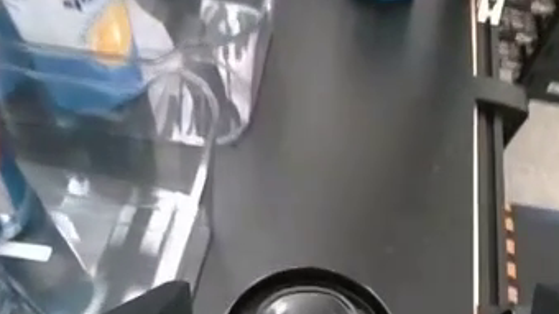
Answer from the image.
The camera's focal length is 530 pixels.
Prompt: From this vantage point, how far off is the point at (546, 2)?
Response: Approximately 56.2 cm.

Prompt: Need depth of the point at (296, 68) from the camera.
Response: Approximately 42.5 cm.

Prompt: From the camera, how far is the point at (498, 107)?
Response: Approximately 40.6 cm.

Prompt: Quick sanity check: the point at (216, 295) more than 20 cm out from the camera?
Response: Yes.

